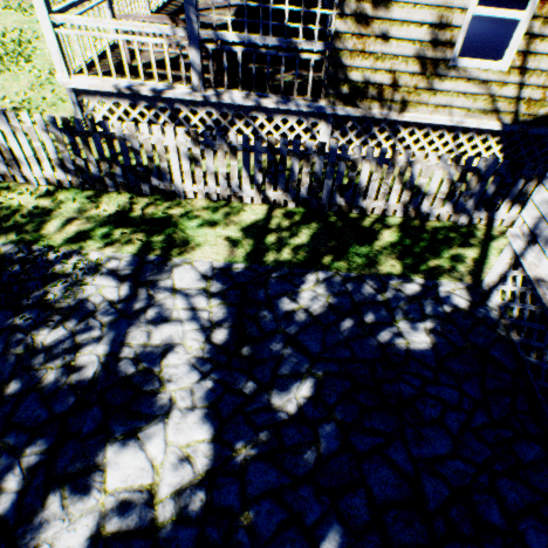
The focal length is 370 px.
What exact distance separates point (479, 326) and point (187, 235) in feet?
14.8

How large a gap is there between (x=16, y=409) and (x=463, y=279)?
594 cm

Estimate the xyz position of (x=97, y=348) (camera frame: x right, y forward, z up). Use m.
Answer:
(-2.07, 4.54, -0.89)

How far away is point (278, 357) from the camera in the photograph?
4535 mm

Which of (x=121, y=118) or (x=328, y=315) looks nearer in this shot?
(x=328, y=315)

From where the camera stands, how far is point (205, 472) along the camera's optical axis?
3.62 metres

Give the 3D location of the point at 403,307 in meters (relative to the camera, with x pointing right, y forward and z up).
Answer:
(1.83, 5.16, -0.48)

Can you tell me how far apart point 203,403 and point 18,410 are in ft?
6.15

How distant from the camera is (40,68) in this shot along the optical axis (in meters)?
10.5

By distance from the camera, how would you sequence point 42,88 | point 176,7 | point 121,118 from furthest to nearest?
1. point 176,7
2. point 42,88
3. point 121,118

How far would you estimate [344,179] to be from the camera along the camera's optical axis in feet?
24.4

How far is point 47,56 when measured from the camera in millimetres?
11160

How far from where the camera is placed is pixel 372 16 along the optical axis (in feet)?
20.1

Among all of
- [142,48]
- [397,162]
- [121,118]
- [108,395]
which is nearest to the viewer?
[108,395]

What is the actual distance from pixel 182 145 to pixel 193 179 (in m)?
1.24

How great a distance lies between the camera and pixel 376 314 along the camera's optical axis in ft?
16.6

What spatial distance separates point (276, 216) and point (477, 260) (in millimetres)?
3389

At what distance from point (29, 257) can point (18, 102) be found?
5.58m

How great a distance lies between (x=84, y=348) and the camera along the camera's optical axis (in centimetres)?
454

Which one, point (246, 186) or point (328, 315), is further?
point (246, 186)

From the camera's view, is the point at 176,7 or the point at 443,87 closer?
the point at 443,87

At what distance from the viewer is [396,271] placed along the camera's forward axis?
18.6 feet

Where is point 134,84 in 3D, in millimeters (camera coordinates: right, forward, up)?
(-2625, 7338, 3573)
